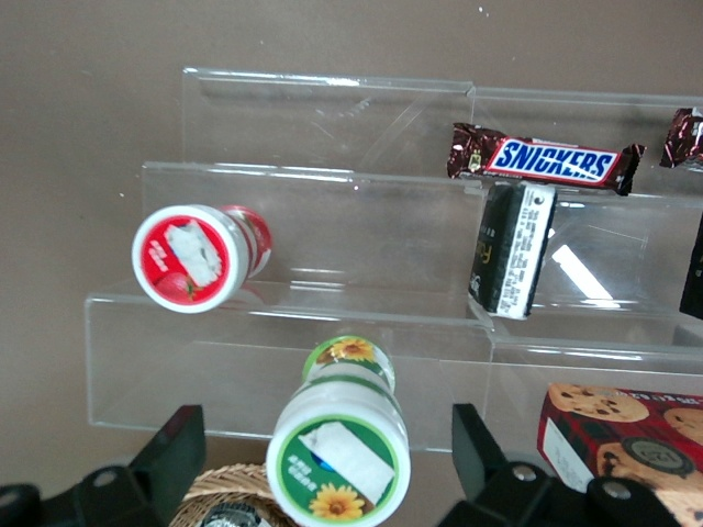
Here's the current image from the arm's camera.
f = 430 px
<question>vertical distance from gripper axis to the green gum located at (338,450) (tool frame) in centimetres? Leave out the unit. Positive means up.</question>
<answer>-1.5</answer>
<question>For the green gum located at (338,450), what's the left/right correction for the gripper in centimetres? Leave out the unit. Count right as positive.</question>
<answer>0.3</answer>
